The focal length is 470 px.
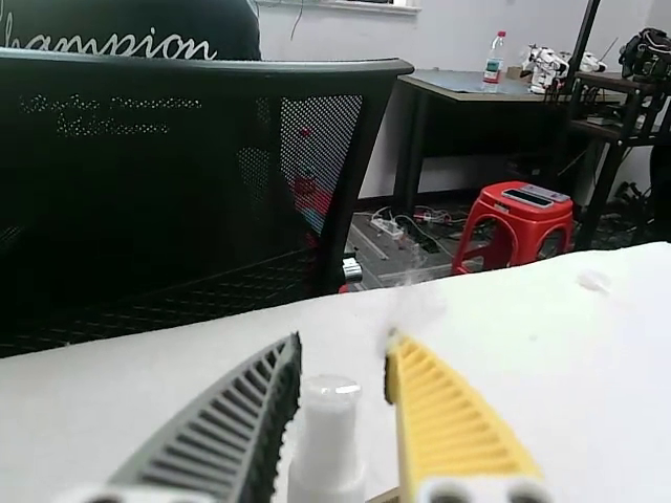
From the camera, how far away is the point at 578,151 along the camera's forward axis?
1.79 meters

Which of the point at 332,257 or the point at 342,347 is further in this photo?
the point at 332,257

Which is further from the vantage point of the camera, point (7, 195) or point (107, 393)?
point (7, 195)

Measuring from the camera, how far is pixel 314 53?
1.91 m

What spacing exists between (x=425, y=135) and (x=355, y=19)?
1.772 feet

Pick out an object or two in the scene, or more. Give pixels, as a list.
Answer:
- black mesh chair (210, 157)

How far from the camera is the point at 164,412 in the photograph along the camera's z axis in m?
0.30

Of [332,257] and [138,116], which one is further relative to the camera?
[332,257]

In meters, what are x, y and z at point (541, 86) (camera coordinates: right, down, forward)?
(0.760, -0.619, 1.759)

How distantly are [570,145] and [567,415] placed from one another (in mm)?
1713

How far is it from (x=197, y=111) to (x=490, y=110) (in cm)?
184.5

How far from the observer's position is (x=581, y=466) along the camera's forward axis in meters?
0.29

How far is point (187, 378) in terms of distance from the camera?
330mm

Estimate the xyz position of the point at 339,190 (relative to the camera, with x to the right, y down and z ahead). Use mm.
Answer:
(3, -74, 554)

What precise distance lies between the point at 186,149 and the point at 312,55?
161.9 centimetres

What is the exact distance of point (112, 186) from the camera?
0.45m

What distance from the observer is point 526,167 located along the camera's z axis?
206.8 cm

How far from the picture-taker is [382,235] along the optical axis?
199.9cm
